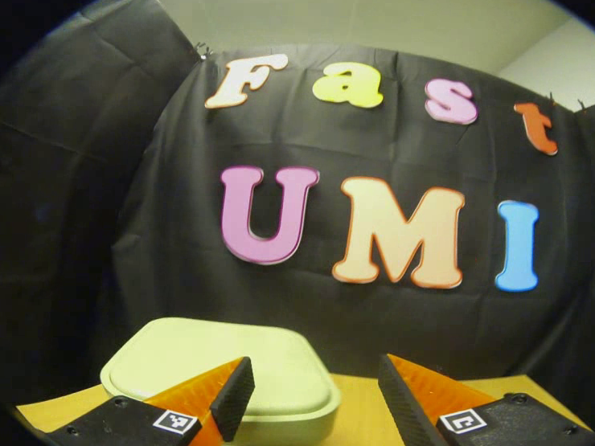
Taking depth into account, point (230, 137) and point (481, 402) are 82.5 centimeters apart.
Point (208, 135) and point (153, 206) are 31.5 centimeters apart.
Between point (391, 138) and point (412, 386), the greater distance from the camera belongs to point (391, 138).
